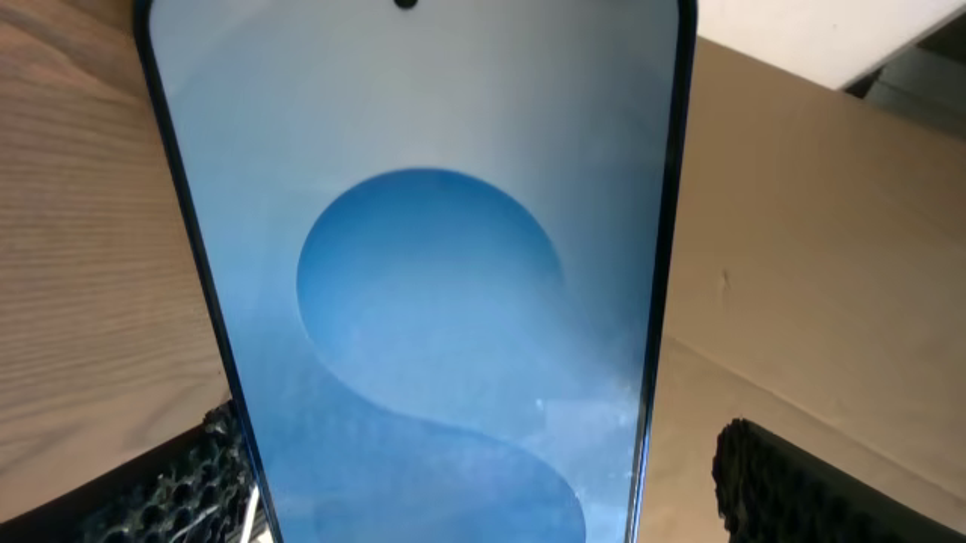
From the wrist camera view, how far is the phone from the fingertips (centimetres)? Close to 5.8 cm.
